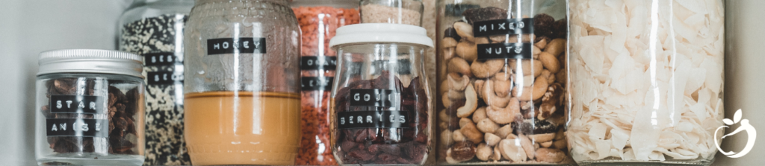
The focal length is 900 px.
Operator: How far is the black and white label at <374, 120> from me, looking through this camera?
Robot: 55.9 centimeters.
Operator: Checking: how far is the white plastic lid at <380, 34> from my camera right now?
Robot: It's roughly 56.7 centimeters from the lens.
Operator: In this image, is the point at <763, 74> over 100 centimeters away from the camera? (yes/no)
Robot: no
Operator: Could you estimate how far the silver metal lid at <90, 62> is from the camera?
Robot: Its depth is about 57.8 centimeters.
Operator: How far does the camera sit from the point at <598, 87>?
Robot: The point at <598, 87> sits about 55.8 centimeters away.
